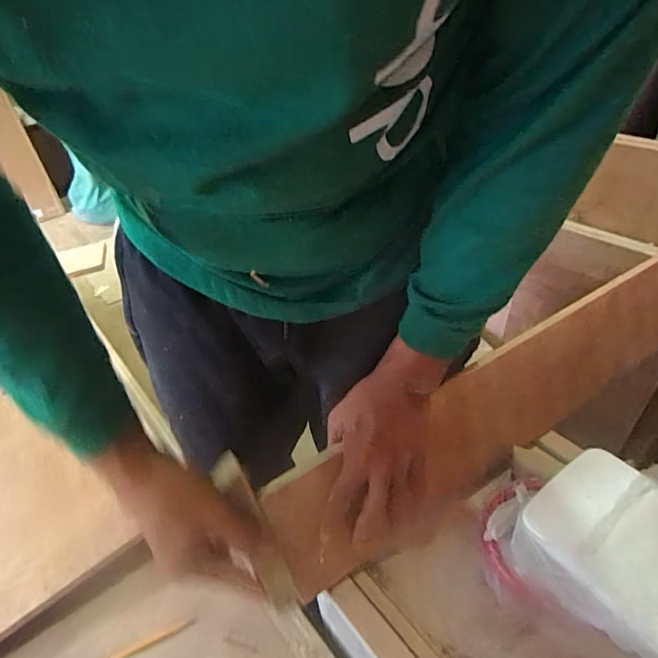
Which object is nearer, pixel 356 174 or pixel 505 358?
pixel 356 174

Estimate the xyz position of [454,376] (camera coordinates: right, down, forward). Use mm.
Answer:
(141, 54, 515)

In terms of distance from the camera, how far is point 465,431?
0.53 meters

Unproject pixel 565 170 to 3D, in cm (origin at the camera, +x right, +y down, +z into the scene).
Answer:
(14.4, -9.6, 28.6)

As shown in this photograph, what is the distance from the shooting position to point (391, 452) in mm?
442

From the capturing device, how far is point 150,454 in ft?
1.21

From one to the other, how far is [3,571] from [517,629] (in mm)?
669

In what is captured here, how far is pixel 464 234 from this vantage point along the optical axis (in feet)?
1.10

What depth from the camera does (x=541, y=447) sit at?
59.2 cm

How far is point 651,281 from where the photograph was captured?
66.6 cm

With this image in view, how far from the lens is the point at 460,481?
1.757 ft

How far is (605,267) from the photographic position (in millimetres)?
820

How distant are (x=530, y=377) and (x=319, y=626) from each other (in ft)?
1.33

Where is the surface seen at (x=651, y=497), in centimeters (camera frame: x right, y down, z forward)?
(30.0, 15.8, 42.1)

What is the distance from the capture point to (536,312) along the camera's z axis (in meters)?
0.93

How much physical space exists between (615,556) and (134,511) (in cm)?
39.9

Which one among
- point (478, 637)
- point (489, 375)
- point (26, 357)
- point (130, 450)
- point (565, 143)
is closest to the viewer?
point (565, 143)

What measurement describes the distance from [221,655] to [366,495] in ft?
1.11

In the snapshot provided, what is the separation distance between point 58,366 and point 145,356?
0.18 m

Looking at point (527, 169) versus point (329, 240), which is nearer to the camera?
point (527, 169)

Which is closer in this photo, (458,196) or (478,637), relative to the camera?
(458,196)

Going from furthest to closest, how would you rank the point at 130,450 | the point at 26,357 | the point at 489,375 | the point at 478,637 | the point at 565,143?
the point at 489,375 > the point at 478,637 > the point at 130,450 > the point at 26,357 > the point at 565,143

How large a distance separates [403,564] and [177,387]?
1.044ft
